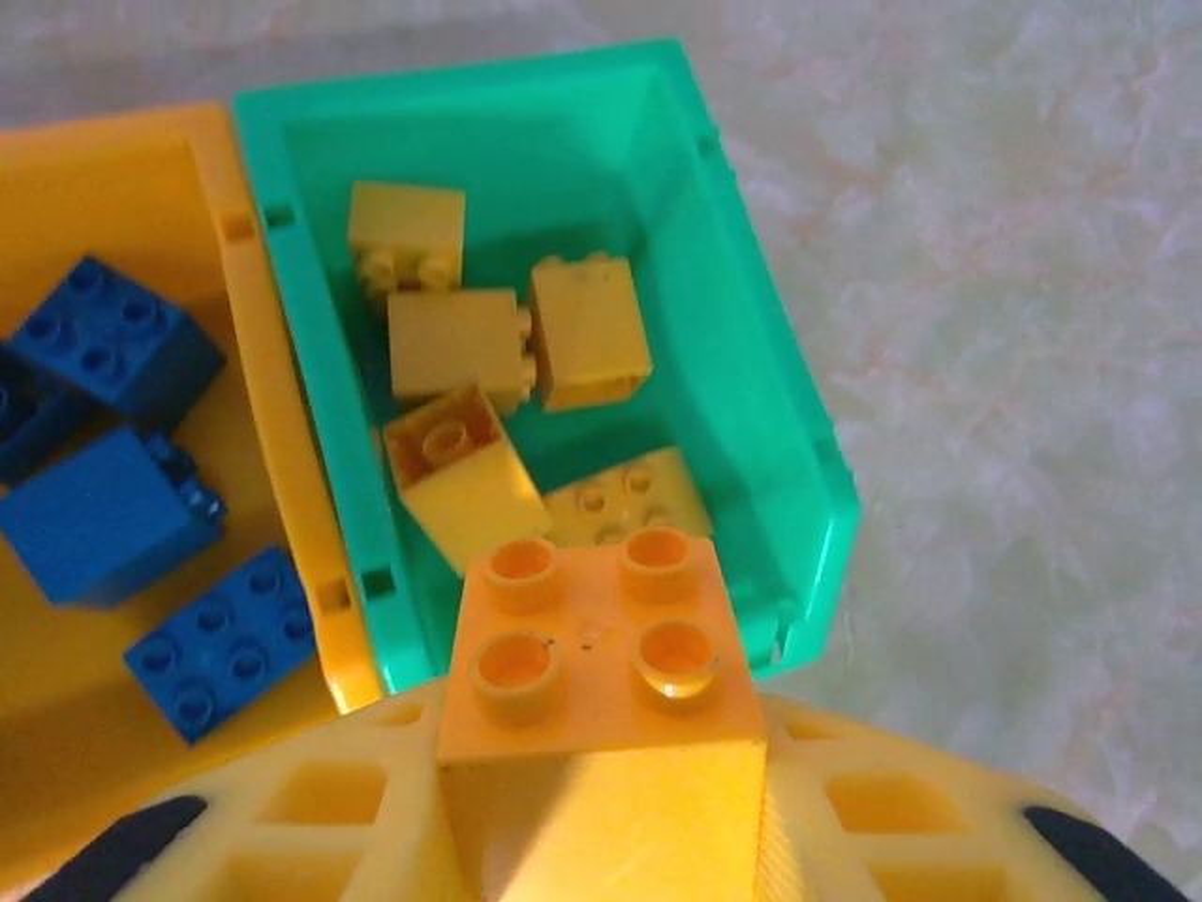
<question>The yellow plastic lego brick at pixel (590, 339) less wide than 0.08 metres? True or false?</question>
<answer>true</answer>
